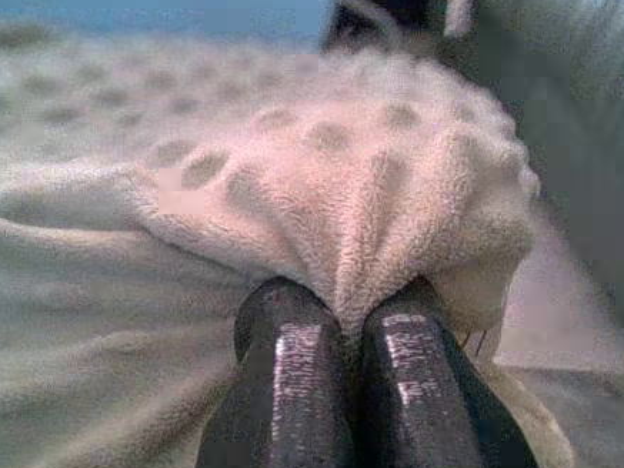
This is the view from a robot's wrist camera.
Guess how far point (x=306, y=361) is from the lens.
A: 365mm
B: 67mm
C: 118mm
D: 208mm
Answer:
B: 67mm
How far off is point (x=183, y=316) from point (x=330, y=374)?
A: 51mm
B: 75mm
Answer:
A: 51mm
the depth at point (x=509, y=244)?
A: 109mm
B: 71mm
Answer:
A: 109mm
